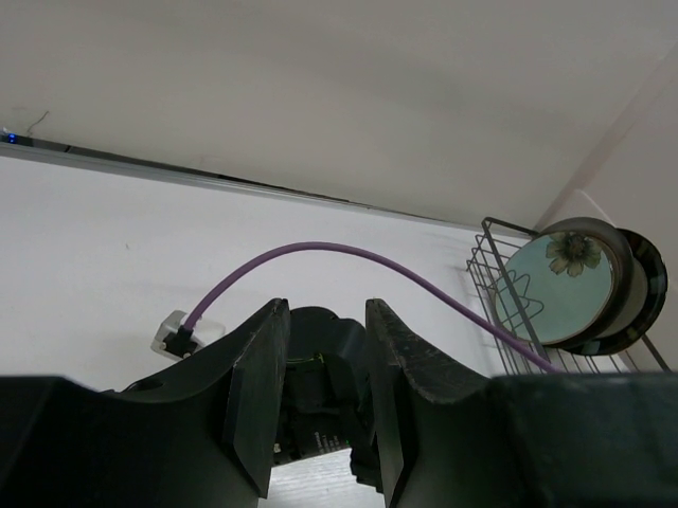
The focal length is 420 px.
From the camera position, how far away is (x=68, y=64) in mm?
550

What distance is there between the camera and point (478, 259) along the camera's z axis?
848mm

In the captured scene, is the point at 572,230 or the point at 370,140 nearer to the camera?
the point at 572,230

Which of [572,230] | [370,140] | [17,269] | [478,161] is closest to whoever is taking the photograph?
[17,269]

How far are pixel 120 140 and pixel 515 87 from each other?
0.682m

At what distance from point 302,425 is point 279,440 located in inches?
0.85

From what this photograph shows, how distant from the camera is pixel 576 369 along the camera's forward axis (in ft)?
2.363

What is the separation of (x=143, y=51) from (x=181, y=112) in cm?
9.8

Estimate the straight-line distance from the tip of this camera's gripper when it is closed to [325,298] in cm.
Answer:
46.1

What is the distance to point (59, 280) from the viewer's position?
471 millimetres

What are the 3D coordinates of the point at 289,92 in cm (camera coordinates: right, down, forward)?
(-8.3, -26.5, 65.5)

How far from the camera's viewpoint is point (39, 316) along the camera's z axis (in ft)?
1.425

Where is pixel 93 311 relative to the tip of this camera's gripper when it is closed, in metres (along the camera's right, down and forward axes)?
(-0.272, 0.042, 0.311)

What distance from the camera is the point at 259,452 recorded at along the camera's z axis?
98 millimetres

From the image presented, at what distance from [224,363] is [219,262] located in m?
0.517

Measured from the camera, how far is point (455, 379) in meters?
0.075

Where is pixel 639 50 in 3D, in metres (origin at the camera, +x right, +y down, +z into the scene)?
(0.548, -0.387, 0.756)

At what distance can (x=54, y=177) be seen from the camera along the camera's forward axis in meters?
0.580

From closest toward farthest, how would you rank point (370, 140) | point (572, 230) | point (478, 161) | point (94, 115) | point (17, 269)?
point (17, 269)
point (94, 115)
point (572, 230)
point (370, 140)
point (478, 161)

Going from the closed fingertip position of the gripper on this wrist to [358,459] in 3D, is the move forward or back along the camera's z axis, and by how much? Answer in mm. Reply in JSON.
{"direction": "forward", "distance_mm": 141}

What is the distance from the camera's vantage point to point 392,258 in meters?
0.740

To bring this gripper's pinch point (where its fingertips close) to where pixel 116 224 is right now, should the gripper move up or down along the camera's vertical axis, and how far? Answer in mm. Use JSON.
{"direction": "up", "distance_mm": 64}

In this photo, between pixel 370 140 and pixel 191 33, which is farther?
pixel 370 140

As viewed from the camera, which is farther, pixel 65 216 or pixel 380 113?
pixel 380 113

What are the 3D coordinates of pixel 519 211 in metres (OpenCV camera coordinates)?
(0.426, -0.117, 0.991)

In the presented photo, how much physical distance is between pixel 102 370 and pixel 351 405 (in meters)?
0.287

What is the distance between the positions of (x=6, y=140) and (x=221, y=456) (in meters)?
0.736
